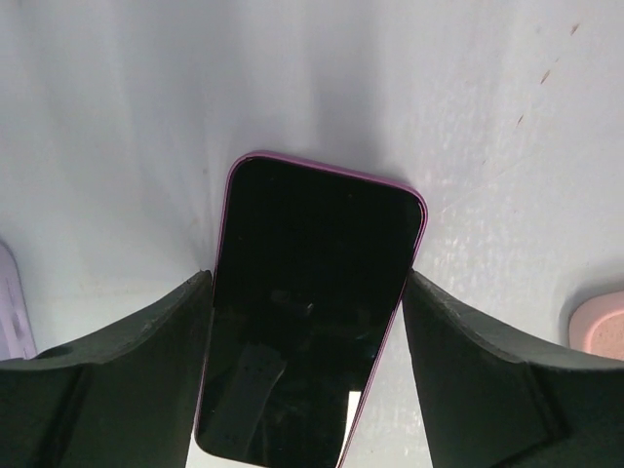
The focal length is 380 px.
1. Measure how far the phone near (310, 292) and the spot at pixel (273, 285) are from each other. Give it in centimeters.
1.4
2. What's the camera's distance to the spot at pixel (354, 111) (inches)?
4.9
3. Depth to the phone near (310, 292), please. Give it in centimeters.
14.3
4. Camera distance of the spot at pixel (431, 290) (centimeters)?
12.1
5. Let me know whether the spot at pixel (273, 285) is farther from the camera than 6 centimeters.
Yes
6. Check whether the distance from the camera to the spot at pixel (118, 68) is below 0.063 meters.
No
